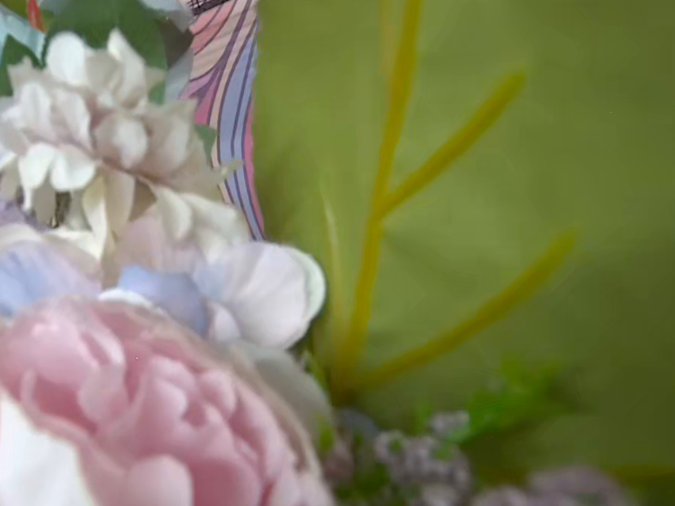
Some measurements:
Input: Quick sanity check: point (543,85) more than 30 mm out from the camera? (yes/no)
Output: Yes.
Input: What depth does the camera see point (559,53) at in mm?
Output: 65 mm.
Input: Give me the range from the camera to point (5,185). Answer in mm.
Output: 85 mm.
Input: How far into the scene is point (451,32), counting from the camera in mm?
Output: 66 mm.
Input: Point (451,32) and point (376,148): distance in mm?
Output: 15 mm.
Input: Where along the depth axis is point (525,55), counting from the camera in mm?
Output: 65 mm.
